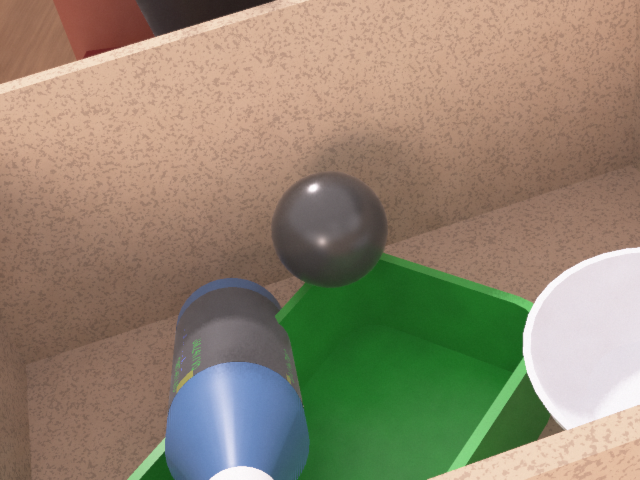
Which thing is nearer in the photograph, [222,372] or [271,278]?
[222,372]

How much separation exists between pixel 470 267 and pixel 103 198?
8.15 inches

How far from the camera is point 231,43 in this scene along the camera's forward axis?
18.73 inches

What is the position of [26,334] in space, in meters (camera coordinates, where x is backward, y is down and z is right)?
(-0.549, 0.053, -0.165)

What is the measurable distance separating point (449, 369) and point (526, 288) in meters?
0.072

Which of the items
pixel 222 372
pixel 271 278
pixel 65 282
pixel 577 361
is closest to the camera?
pixel 222 372

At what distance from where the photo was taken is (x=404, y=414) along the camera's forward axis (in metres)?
0.480

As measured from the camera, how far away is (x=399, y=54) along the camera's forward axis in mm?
505

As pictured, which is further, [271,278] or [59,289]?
[271,278]

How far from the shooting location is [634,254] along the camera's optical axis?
0.430 m

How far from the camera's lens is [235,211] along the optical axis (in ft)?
1.761

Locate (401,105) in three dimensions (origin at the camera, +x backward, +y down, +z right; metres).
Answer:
(-0.524, -0.072, 0.044)

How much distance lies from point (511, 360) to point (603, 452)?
0.231 m

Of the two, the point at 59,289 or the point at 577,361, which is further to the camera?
the point at 59,289

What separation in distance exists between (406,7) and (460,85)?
59 millimetres

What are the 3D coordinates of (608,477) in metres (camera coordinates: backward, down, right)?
(-0.260, 0.063, 0.077)

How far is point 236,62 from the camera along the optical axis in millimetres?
483

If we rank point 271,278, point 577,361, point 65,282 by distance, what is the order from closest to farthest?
point 577,361 < point 65,282 < point 271,278

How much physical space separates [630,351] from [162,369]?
0.820 feet

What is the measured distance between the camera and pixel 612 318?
0.435 meters

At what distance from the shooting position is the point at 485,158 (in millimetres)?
562

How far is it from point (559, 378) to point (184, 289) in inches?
9.21

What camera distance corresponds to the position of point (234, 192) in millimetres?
529
